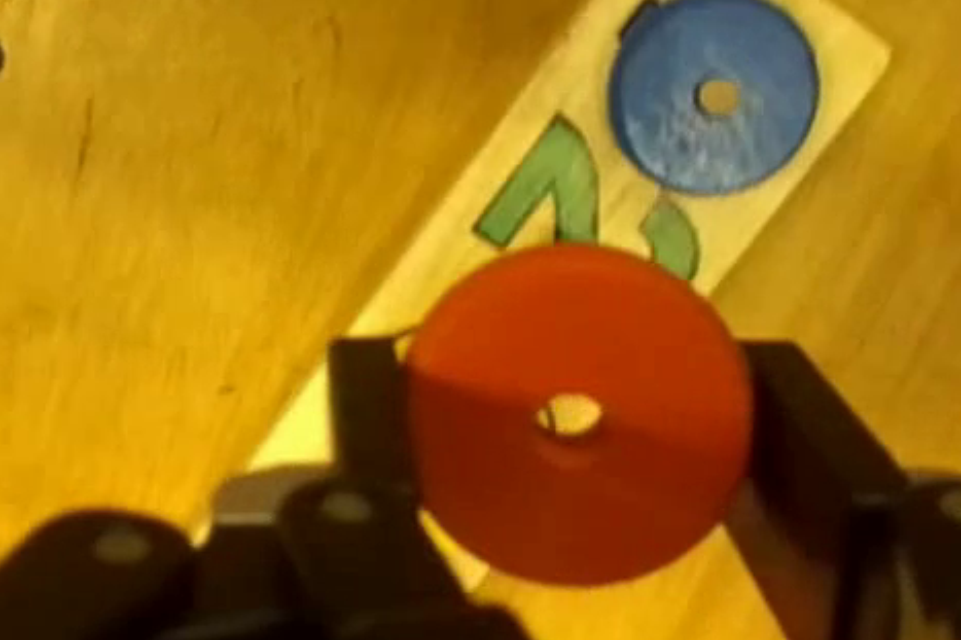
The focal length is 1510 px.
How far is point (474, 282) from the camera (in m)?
0.165
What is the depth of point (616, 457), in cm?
16.3
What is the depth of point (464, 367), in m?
0.164
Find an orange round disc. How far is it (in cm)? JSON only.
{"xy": [589, 511], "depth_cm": 16.3}
